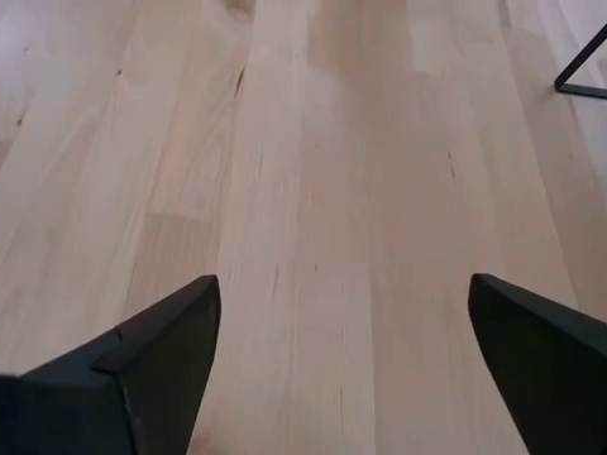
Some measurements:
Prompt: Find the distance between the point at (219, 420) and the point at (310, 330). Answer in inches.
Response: It's about 2.6 in.

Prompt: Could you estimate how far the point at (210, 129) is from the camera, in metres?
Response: Maybe 0.293 m.

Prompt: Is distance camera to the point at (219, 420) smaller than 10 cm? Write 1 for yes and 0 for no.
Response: 0

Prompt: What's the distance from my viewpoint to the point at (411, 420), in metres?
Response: 0.221 m from the camera.

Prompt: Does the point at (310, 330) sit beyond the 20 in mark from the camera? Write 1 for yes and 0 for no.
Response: 0

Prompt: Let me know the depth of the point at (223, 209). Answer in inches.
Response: The point at (223, 209) sits about 10.4 in away.

